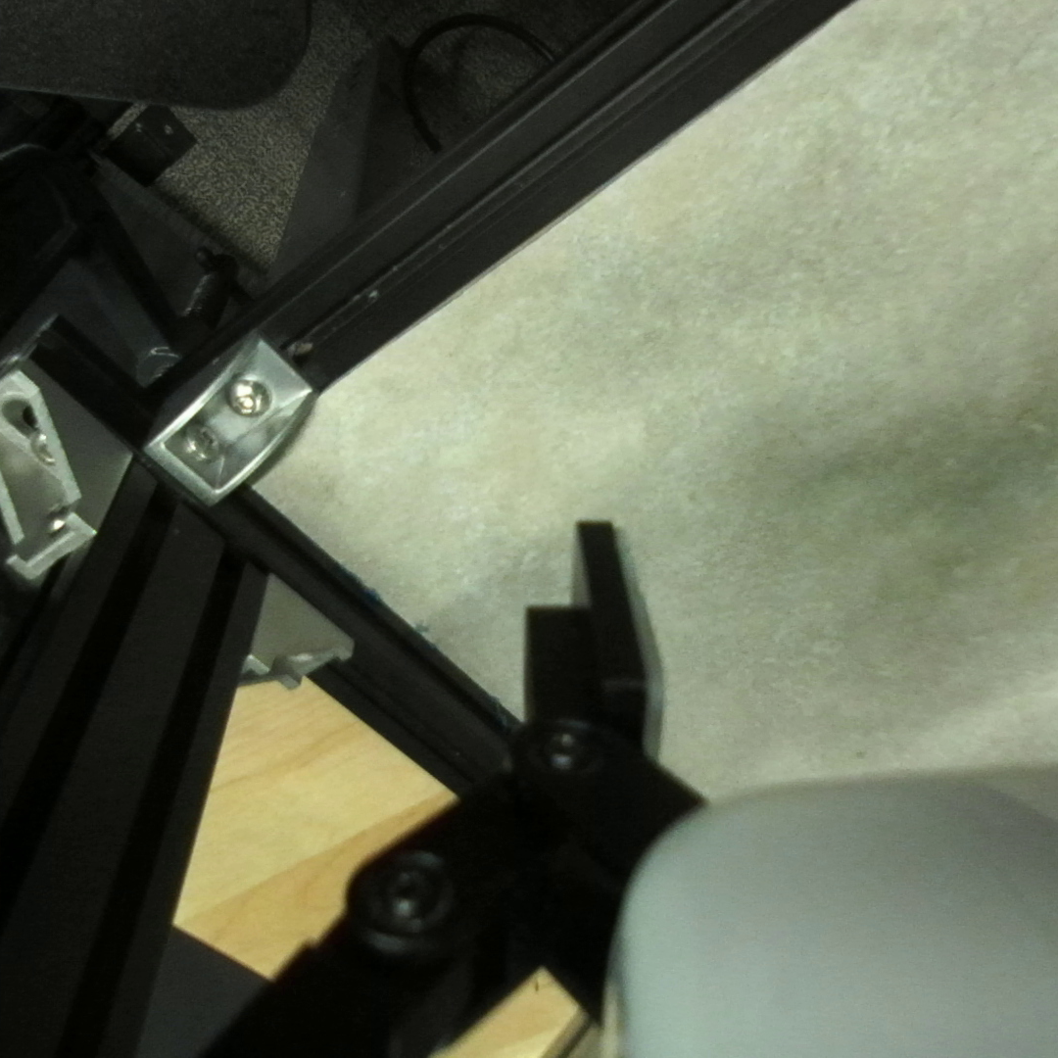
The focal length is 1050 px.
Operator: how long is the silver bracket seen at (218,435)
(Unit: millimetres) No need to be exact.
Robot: around 34 mm
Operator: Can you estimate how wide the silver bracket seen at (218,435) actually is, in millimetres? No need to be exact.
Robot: around 23 mm
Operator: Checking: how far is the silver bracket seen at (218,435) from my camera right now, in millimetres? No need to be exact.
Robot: around 225 mm
